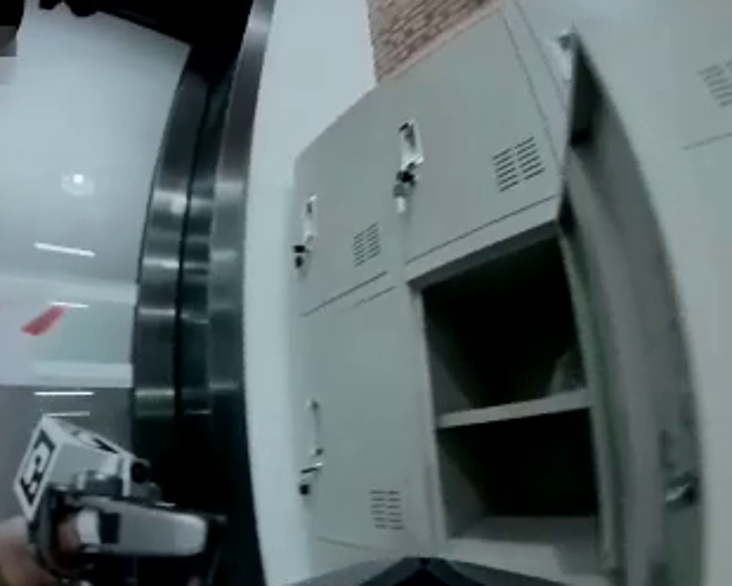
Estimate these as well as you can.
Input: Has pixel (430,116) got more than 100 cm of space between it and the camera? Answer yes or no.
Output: No
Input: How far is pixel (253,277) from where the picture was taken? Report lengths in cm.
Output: 81.5
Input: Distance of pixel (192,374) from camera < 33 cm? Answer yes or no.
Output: No
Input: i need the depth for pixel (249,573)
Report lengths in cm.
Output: 52.8
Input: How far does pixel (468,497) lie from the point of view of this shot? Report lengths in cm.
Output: 51.7
